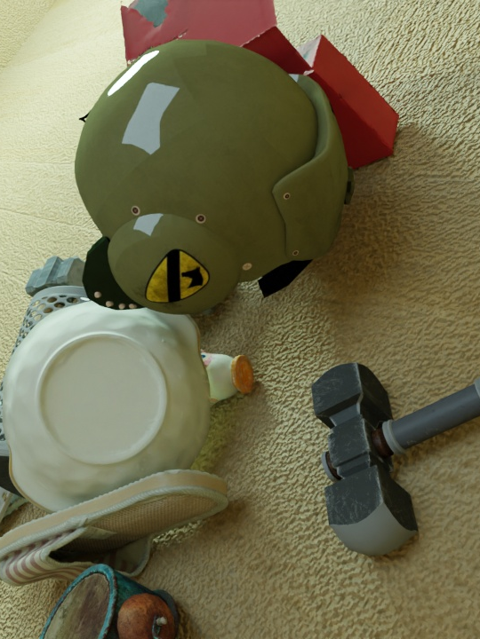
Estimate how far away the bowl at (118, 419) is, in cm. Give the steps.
Edge pixels: (85, 302), (85, 501)
Real size ≈ 17.2 cm
Size in the image = 501 − 302 = 199 px
Focal length ≈ 820 px
Depth = focal length × real size / size in the image = 820 × 17.2 / 199 = 70.9 cm
